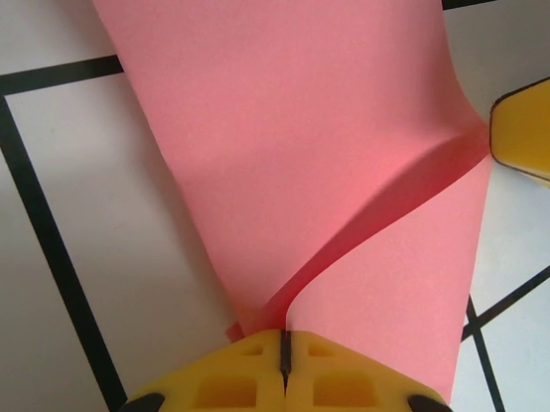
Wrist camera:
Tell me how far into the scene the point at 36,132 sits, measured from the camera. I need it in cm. I'd estimate 7.8 cm.
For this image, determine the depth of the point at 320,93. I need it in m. Maybe 0.102 m.
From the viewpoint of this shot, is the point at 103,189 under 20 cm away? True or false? true
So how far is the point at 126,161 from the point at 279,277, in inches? 1.7 in
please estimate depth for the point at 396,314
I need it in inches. About 4.2 in.
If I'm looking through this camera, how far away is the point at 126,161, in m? It's roughly 0.084 m from the lens.
